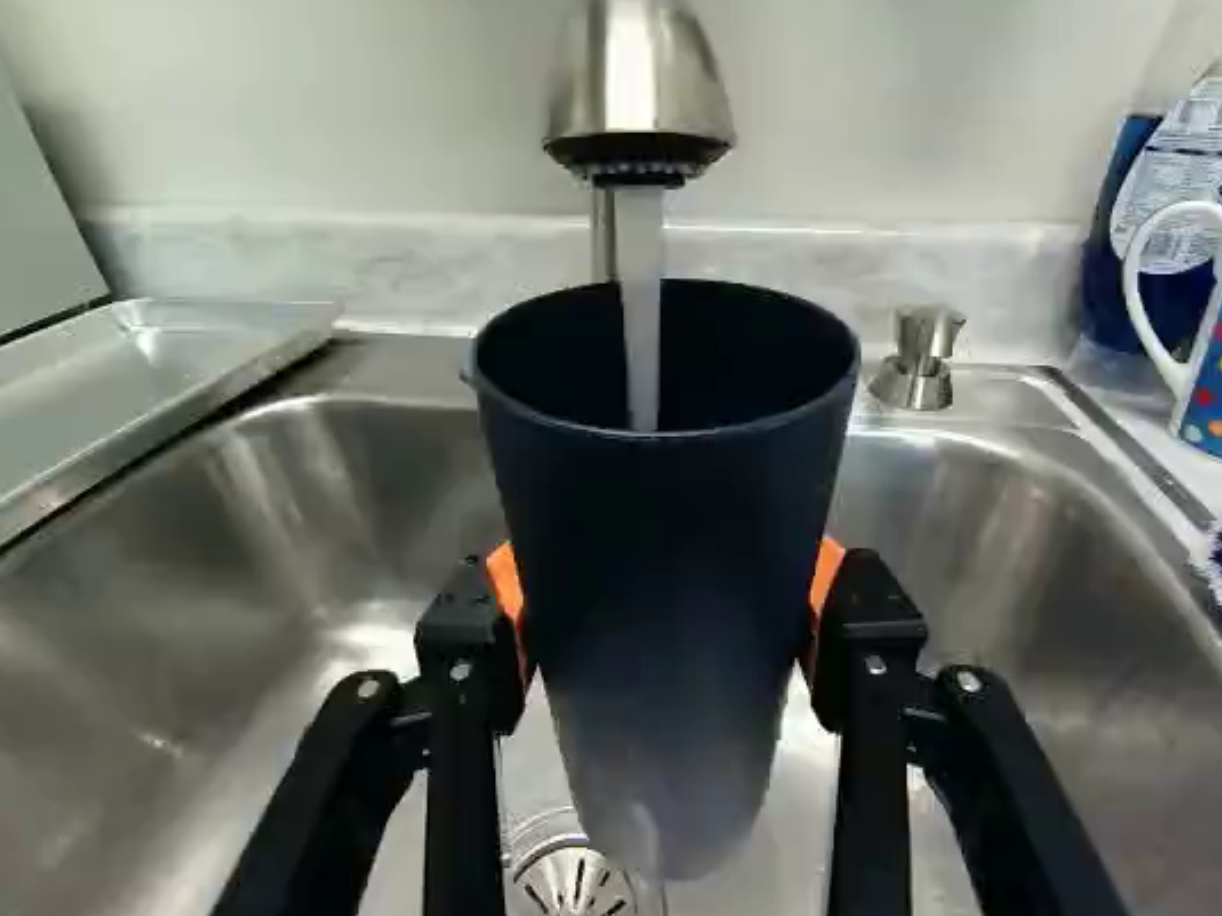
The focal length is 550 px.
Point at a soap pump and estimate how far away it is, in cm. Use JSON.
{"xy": [919, 357], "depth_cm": 34.8}
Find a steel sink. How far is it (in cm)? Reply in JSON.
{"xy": [1031, 592], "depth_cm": 30.2}
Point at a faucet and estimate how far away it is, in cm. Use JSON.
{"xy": [638, 83], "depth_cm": 12.6}
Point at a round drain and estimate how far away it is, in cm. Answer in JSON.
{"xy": [574, 905], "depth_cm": 30.9}
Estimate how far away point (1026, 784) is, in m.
0.10
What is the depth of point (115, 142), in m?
0.46
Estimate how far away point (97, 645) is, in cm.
28.2
